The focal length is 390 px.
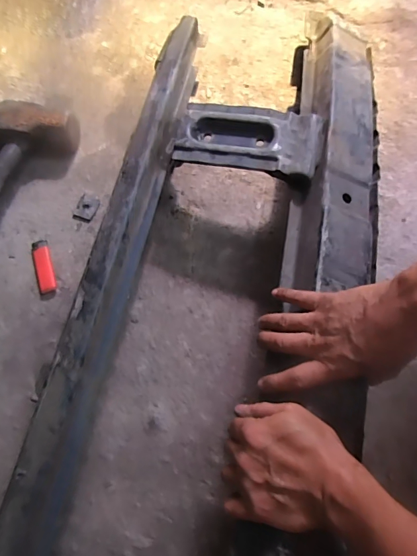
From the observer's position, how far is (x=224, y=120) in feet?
1.679

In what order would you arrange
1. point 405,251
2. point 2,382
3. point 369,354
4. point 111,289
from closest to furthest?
1. point 369,354
2. point 111,289
3. point 2,382
4. point 405,251

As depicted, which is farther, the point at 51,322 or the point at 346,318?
the point at 51,322

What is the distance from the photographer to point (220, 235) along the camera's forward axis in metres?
0.582

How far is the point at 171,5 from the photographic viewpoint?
0.729 metres

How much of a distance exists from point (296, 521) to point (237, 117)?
1.488ft

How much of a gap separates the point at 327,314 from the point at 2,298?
1.452 ft

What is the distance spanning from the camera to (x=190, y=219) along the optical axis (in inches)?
23.28

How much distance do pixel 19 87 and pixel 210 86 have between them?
33.0 cm

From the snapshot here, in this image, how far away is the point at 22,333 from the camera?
0.538m

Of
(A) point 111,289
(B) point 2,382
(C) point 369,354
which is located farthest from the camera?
(B) point 2,382

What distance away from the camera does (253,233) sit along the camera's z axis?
58.1cm

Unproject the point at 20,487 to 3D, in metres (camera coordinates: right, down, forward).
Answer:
(-0.189, 0.211, 0.394)

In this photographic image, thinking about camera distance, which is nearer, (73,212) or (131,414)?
(131,414)

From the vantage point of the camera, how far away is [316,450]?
0.337 m

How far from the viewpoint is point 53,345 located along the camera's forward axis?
0.536 meters

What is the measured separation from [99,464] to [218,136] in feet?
1.451

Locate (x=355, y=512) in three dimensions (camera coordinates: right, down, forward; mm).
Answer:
(113, 181, 301)

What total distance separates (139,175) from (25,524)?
405 mm

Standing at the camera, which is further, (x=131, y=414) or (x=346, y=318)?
(x=131, y=414)

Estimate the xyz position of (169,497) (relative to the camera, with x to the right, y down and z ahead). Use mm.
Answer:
(-48, 266, 475)

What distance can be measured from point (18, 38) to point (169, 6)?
279mm

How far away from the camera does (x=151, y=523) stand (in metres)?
0.465
